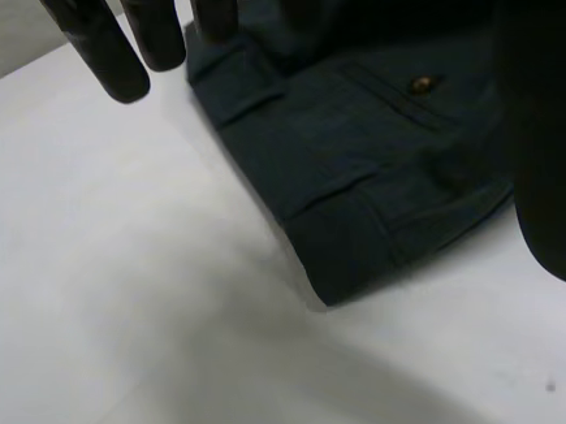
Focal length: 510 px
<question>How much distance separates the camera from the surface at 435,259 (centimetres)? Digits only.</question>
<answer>21.8</answer>
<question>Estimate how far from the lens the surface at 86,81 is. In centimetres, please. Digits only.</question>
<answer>49.6</answer>
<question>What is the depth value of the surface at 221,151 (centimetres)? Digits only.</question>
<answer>32.8</answer>
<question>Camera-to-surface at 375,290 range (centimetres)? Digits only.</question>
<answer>21.5</answer>
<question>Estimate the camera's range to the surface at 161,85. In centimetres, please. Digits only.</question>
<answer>43.1</answer>
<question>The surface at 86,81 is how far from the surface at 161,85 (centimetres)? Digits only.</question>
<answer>11.1</answer>
